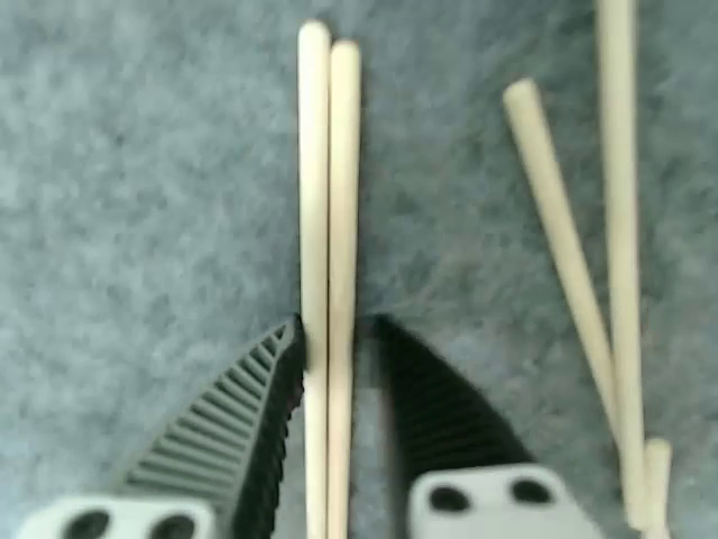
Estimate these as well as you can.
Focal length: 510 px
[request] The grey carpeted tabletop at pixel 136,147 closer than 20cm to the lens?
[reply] Yes.
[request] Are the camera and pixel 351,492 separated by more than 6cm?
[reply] Yes.
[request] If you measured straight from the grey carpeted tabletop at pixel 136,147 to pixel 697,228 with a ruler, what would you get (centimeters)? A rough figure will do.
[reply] 12cm.
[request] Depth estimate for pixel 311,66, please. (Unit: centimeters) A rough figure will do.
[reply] 9cm.
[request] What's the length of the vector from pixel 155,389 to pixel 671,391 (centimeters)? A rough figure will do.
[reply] 13cm.
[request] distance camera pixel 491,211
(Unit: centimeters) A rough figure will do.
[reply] 11cm.
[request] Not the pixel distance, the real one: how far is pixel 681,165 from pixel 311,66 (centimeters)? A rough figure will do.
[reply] 8cm.
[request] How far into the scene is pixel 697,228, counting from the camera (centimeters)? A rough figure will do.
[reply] 11cm.
